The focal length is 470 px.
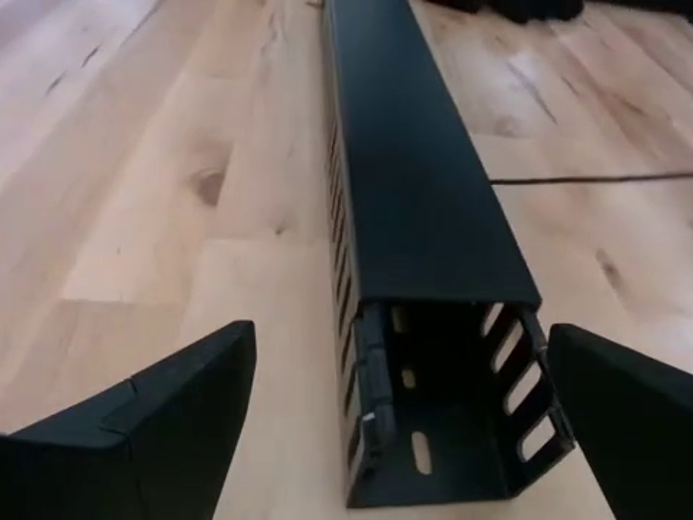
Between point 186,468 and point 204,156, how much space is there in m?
0.184

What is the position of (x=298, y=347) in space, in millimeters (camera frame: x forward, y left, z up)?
(160, 16, -30)

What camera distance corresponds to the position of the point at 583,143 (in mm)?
293

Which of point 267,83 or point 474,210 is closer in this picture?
point 474,210

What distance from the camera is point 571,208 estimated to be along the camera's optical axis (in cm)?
23.9

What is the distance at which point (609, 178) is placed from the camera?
0.267 m

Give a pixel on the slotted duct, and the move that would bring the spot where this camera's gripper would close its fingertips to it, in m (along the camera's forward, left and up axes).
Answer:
(407, 217), offset (0.035, -0.004, 0.033)

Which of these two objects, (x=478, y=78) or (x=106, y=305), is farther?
(x=478, y=78)

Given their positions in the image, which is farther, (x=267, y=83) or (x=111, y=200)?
(x=267, y=83)

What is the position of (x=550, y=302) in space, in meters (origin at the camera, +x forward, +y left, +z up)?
(0.189, -0.085, -0.018)

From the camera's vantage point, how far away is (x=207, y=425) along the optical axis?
7.9cm

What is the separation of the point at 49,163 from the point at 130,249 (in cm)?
6.9

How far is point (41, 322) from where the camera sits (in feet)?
0.512

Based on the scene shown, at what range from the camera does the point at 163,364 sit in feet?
0.265

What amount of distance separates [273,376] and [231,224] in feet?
0.246

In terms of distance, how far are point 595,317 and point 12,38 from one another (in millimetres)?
362

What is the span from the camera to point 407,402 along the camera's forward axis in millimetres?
144

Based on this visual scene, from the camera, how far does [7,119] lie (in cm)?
23.4
